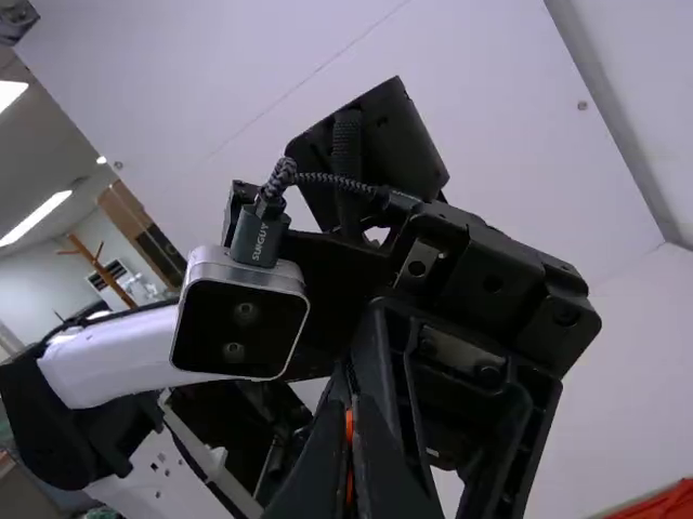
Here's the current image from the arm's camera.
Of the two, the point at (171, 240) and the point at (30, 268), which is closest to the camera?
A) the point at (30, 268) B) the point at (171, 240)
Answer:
B
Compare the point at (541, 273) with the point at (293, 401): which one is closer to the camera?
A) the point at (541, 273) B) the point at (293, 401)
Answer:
A
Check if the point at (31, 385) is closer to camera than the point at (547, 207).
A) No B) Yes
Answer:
B
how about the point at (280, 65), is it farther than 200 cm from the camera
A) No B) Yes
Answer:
A
